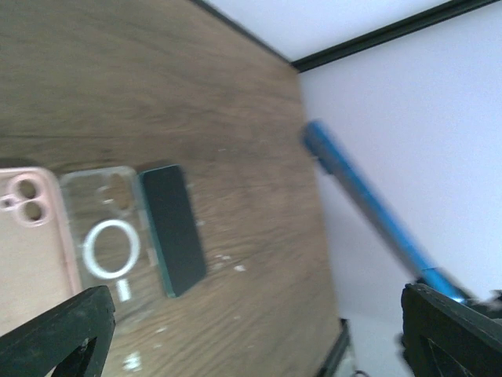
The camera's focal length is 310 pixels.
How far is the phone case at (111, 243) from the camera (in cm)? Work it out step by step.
True size ≈ 16.0 cm
Edges: (94, 169), (132, 329)
Apparent size = √((132 − 94)² + (329 − 169)²) = 164 px
Depth = focal length × true size / apparent size = 310 × 16.0 / 164 = 30.2 cm
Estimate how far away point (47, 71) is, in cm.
26.8
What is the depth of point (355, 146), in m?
0.822
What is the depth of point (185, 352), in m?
0.353
